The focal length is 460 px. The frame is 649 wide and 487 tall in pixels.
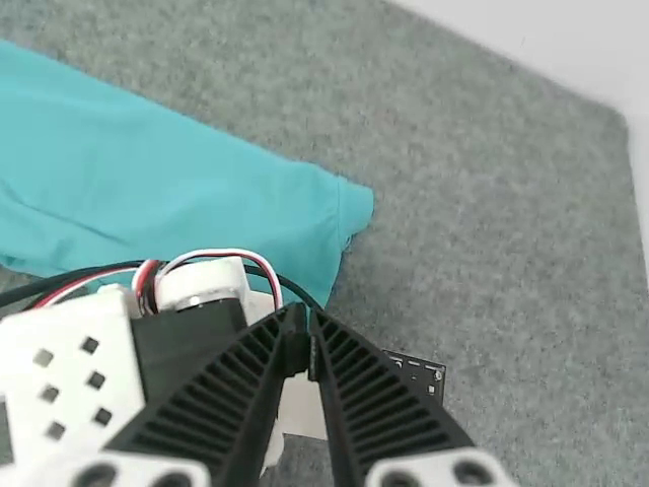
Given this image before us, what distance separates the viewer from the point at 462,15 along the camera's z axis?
19.39 inches

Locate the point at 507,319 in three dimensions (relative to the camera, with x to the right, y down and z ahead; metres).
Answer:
(0.157, 0.068, 0.415)

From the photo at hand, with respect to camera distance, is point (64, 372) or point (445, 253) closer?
point (64, 372)

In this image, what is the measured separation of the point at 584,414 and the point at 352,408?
0.410m

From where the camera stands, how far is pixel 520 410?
1.282 ft

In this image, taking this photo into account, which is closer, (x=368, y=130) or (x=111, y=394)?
(x=111, y=394)

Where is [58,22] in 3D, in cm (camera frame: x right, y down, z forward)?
(-20.3, -16.2, 33.5)

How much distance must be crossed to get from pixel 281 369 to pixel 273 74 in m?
0.332

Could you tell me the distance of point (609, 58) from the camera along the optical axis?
1.668 feet

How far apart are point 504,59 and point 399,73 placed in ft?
0.499

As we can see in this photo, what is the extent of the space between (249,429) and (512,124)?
48.6 cm

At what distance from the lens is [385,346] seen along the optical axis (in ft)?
1.179

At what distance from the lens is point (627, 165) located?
0.550 m

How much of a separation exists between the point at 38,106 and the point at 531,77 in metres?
0.494

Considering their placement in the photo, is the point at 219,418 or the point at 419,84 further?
the point at 419,84

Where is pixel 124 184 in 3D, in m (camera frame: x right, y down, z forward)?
(-0.145, -0.041, 0.317)

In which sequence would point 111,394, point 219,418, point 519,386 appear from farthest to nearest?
point 519,386 → point 111,394 → point 219,418

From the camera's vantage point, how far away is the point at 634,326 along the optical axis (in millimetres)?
475

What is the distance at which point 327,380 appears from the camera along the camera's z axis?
4.21 inches

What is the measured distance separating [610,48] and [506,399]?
15.45 inches

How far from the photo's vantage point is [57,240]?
0.953 feet

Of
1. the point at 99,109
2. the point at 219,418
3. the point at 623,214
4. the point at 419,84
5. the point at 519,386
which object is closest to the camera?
the point at 219,418

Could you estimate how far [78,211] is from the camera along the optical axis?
0.986ft
